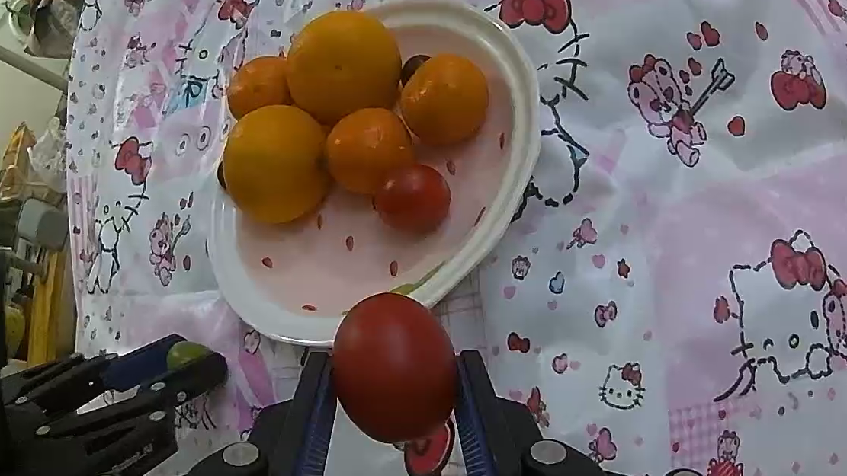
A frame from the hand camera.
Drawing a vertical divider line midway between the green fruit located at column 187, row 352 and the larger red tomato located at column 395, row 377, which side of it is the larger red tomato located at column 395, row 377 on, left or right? right
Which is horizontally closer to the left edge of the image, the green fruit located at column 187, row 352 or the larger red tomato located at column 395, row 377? the green fruit
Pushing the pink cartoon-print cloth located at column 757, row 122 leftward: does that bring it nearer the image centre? yes
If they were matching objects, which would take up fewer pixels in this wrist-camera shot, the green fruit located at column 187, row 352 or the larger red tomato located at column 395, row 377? the green fruit
